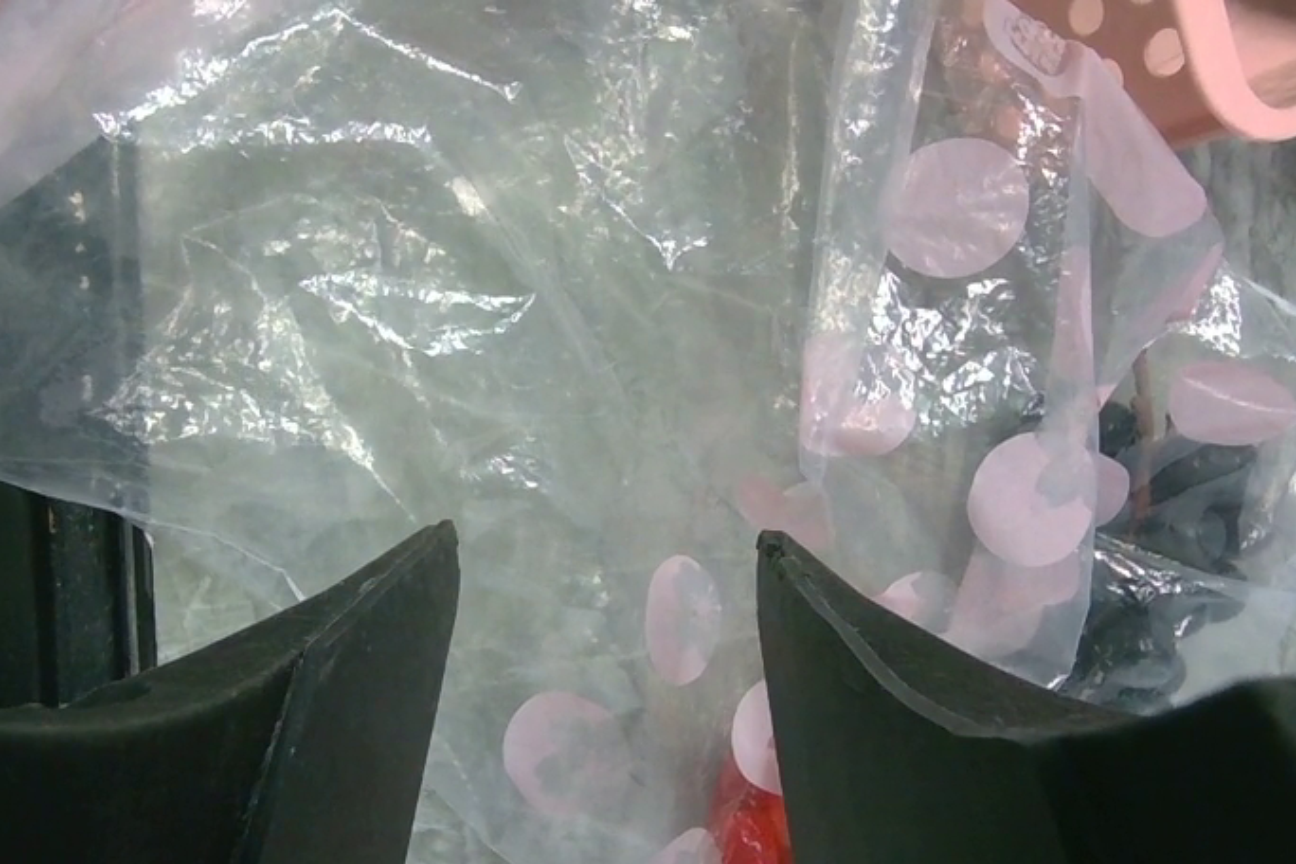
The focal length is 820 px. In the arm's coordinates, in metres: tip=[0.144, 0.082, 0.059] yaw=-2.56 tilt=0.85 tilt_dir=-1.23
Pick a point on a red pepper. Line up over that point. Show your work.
Red pepper: pixel (749, 825)
Spot straight below the gripper: (550, 513)
Error right in the picture ≈ 0.039 m
Error up in the picture ≈ -0.068 m
Picture right, in the arm's axes = (cos(yaw), sin(yaw)) = (cos(-2.56), sin(-2.56)) = (-0.836, -0.549)
Picture up, in the arm's axes = (-sin(yaw), cos(yaw)) = (0.549, -0.836)
Move = error right × picture right + error up × picture up = 0.039 × (-0.836, -0.549) + (-0.068) × (0.549, -0.836) = (-0.070, 0.035) m
Target = tip + move = (0.144, 0.082) + (-0.070, 0.035) = (0.074, 0.117) m
Distance to move = √((-0.070)² + 0.035²) = 0.078 m
Lined up already (within 0.02 m)? 0.078 ≥ 0.02, so no
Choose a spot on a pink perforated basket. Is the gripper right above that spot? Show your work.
Pink perforated basket: pixel (1262, 52)
Spot straight below the gripper: (550, 513)
Error right in the picture ≈ 0.223 m
Error up in the picture ≈ 0.136 m
Picture right, in the arm's axes = (cos(yaw), sin(yaw)) = (cos(-2.56), sin(-2.56)) = (-0.836, -0.549)
Picture up, in the arm's axes = (-sin(yaw), cos(yaw)) = (0.549, -0.836)
Move = error right × picture right + error up × picture up = 0.223 × (-0.836, -0.549) + 0.136 × (0.549, -0.836) = (-0.112, -0.236) m
Target = tip + move = (0.144, 0.082) + (-0.112, -0.236) = (0.032, -0.154) m
Distance to move = √((-0.112)² + (-0.236)²) = 0.261 m
Lined up (within 0.02 m)? 0.261 ≥ 0.02, so no
